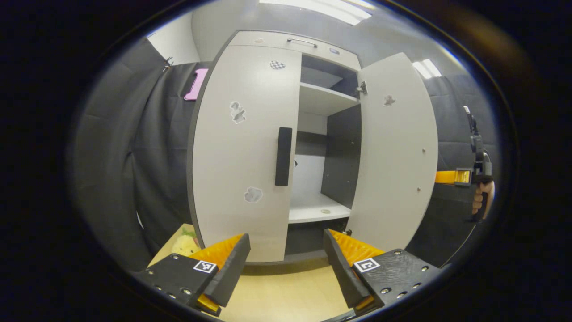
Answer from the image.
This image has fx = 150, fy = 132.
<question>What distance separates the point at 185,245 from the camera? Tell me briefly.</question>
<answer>Somewhere near 34.7 cm.</answer>
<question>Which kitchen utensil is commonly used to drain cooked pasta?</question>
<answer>A colander</answer>
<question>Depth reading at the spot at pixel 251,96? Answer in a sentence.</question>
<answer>I'd estimate 32.1 cm.</answer>
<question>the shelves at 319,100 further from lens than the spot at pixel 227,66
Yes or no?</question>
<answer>yes</answer>
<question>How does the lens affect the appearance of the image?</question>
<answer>The image has strong fisheye distortion with dark, rounded edges.</answer>
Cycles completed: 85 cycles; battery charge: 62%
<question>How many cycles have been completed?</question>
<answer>85 cycles</answer>
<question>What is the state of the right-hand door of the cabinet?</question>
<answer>Open</answer>
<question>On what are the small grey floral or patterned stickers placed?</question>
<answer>On the cabinet doors</answer>
